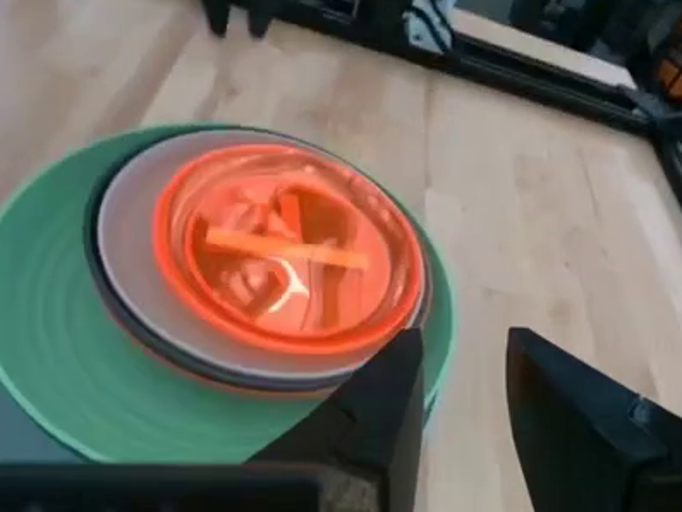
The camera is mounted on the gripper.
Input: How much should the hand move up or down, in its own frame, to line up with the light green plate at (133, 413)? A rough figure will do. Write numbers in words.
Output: down eleven centimetres
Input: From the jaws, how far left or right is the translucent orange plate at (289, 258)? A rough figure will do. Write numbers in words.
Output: left eight centimetres
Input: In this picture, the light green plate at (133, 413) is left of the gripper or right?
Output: left
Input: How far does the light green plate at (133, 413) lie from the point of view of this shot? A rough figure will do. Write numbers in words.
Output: twenty-six centimetres
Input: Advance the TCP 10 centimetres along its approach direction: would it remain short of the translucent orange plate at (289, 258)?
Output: yes
